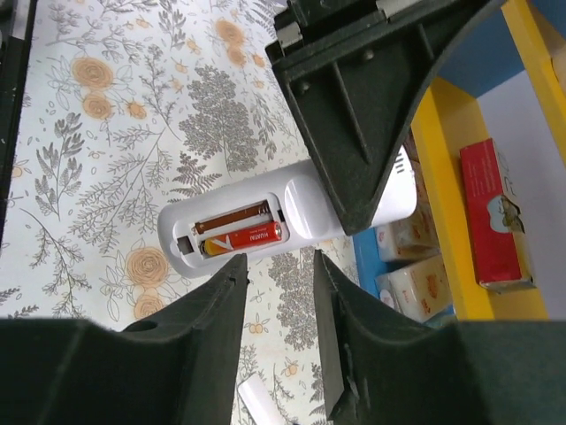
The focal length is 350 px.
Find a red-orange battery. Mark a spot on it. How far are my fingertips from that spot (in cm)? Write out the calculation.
Where the fingertips would meet: at (280, 261), depth ≈ 14.9 cm
Red-orange battery: at (263, 234), depth ≈ 17.7 cm
Ahead = object depth − fingertip depth = 17.7 − 14.9 = 2.8 cm
Right of the fingertips ≈ -0.8 cm
Down from the fingertips ≈ -1.0 cm
Total distance = √(ahead² + right² + down²) = √(2.8² + (-0.8)² + (-1.0)²) = 3.1 cm
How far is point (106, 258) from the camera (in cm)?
31.5
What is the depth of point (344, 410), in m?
0.073
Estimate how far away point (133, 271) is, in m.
0.324
